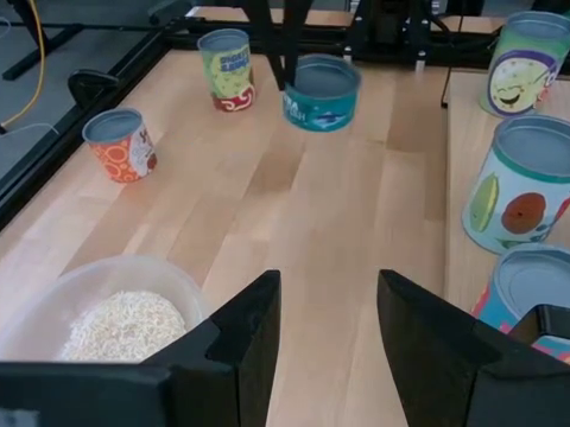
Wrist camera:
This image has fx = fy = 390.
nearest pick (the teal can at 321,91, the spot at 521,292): spot at 521,292
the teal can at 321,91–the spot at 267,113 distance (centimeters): 20.6
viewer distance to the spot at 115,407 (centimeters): 3.6
